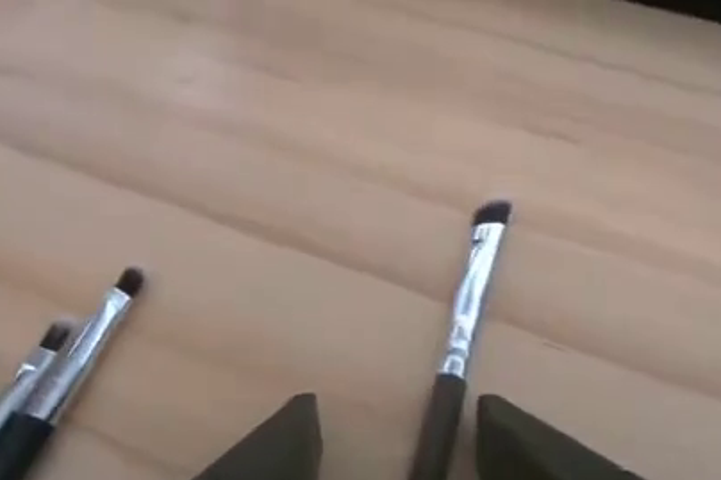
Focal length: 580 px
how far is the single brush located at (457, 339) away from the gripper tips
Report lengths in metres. 0.021
